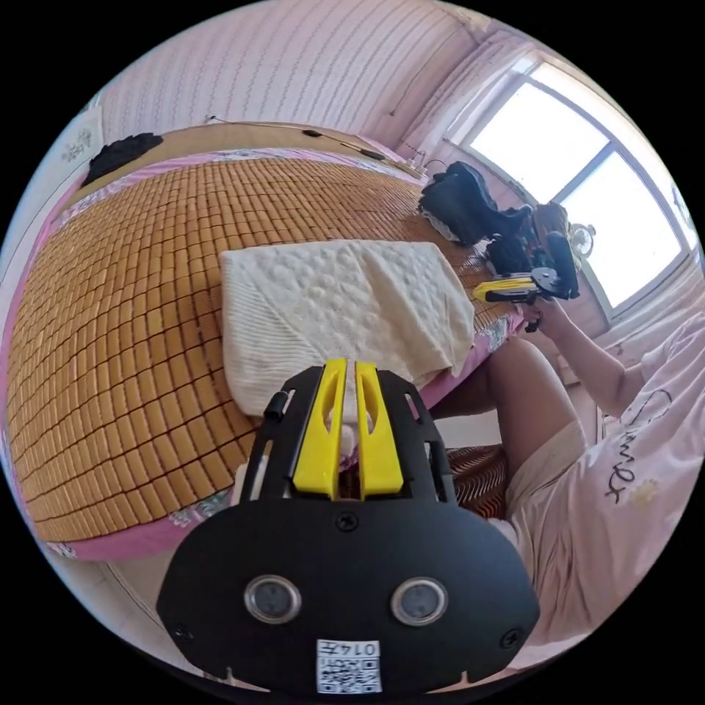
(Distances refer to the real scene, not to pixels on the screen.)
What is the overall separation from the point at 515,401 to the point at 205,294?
0.781 meters

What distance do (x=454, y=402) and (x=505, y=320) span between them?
39.9cm

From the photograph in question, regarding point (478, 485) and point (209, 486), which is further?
point (478, 485)

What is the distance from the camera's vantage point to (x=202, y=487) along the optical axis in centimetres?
19.8

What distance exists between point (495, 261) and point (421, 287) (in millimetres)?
741

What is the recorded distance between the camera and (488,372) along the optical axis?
618 millimetres

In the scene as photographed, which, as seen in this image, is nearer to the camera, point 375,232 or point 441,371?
point 441,371

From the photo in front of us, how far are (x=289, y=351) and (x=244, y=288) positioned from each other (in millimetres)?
119

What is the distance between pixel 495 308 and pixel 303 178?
88.8 centimetres

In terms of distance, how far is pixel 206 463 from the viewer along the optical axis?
213 millimetres

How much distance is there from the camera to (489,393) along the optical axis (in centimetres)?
62.2

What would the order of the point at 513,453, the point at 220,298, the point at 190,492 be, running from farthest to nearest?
the point at 513,453
the point at 220,298
the point at 190,492

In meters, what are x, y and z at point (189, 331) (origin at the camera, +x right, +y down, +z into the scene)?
(-0.262, -0.045, 0.264)

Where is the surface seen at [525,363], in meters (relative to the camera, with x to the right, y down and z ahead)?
(0.512, 0.011, 0.497)

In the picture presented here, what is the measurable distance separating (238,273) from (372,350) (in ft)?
0.826

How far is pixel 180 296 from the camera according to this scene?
275 millimetres

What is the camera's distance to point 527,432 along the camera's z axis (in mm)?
401

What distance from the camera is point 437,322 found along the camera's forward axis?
1.445 ft

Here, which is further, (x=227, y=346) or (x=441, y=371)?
(x=441, y=371)

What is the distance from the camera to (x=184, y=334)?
0.260 m

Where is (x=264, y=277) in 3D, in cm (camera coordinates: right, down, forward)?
(-14.0, -12.9, 28.9)

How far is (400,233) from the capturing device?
627 mm

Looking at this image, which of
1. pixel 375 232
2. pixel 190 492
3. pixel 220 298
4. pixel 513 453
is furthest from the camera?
pixel 375 232
